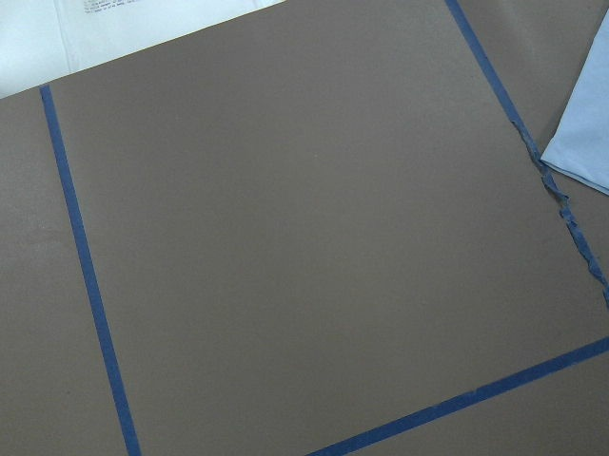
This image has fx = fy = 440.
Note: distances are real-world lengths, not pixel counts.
(1) So how far is the spot at pixel (309, 211) from the spot at pixel (26, 422)? Round it. Use a full sentence.
Solution: From the spot at pixel (309, 211) to the spot at pixel (26, 422) it is 29 cm.
(2) Say the depth of the spot at pixel (26, 422). Round it. Use a full sentence.
Solution: The depth of the spot at pixel (26, 422) is 36 cm.
(3) how far is the spot at pixel (184, 397) from the spot at pixel (587, 35) in real life
Round it. Use a full sentence.
Solution: Taking depth into account, the spot at pixel (587, 35) and the spot at pixel (184, 397) are 49 cm apart.
